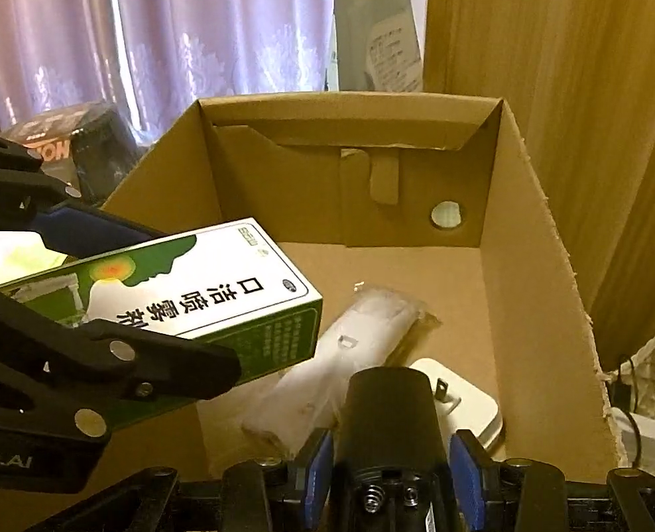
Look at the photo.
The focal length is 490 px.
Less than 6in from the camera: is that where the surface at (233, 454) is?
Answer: no
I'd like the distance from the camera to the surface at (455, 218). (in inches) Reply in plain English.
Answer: The surface at (455, 218) has a depth from the camera of 14.1in.
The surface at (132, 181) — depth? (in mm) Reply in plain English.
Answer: From the lens, the surface at (132, 181) is about 252mm away.
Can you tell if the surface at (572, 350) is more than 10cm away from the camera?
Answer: yes
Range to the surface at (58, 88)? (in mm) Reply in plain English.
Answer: The surface at (58, 88) lies at roughly 1363mm from the camera.
